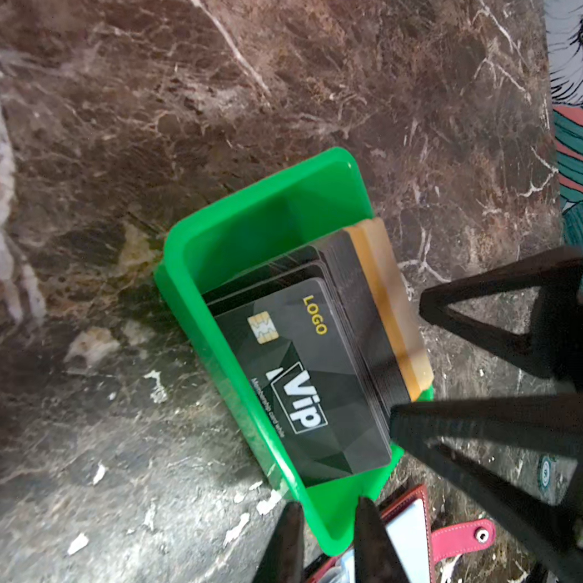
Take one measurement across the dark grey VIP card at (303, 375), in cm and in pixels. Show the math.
True size ≈ 8.1 cm
Opposite edges: (267, 295), (348, 474)
Size in pixels = √((348 - 267)² + (474 - 295)²) = 196 px
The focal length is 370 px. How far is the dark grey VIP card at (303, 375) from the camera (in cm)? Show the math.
Depth = focal length × true size / size in pixels = 370 × 8.1 / 196 = 15.3 cm
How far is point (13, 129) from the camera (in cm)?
11.4
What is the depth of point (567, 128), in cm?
58.8
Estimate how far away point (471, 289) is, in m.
0.191
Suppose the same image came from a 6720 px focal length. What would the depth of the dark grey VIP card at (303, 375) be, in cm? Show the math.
Depth = focal length × true size / size in pixels = 6720 × 8.1 / 196 = 277.7 cm
